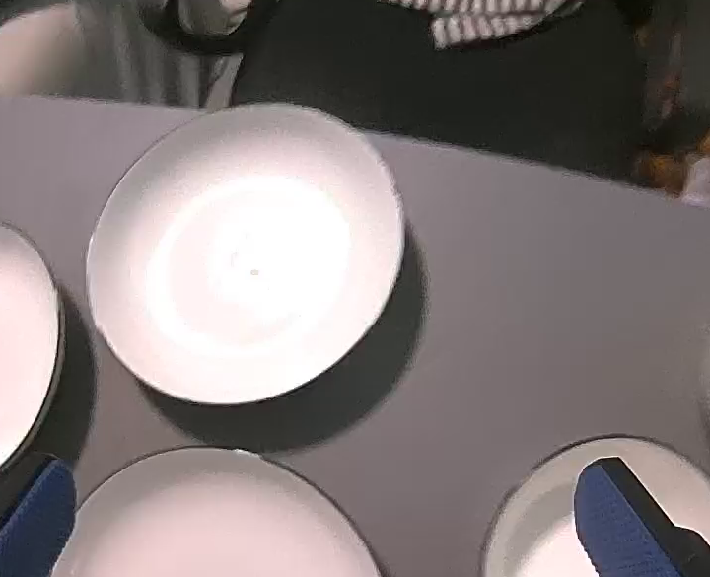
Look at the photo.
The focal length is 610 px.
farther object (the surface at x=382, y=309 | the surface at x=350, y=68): the surface at x=350, y=68
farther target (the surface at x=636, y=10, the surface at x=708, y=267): the surface at x=636, y=10
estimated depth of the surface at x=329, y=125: 29.5 centimeters
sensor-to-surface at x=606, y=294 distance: 29.2 centimeters
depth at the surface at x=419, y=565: 25.7 centimeters
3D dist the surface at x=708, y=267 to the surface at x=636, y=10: 54.0 centimeters
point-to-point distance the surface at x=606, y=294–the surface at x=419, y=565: 16.3 centimeters
